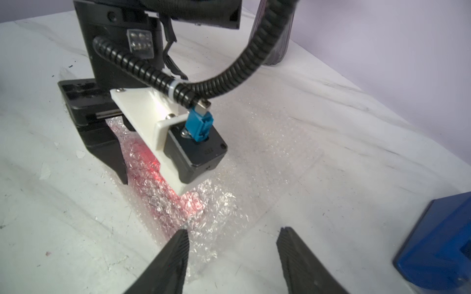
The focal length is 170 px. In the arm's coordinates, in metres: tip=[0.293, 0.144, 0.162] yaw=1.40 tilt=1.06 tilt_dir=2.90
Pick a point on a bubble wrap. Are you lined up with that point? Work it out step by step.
Bubble wrap: at (272, 152)
Where the gripper would land if lowered straight down: (219, 252)
Gap right in the image: about 0.089 m
Gap up in the image: about 0.147 m
Image right, in the arm's axes = (cos(yaw), sin(yaw)) = (cos(1.40), sin(1.40)) = (0.170, 0.985)
Image up, in the arm's axes = (-sin(yaw), cos(yaw)) = (-0.985, 0.170)
Move = gap right * image right + gap up * image up = 0.089 * (0.170, 0.985) + 0.147 * (-0.985, 0.170) = (-0.130, 0.113) m
Target = tip + move = (0.293, 0.144) + (-0.130, 0.113) = (0.163, 0.257) m
Length of the move = sqrt((-0.130)^2 + 0.113^2) = 0.172 m
Lined up (within 0.02 m)? 0.172 >= 0.02, so no
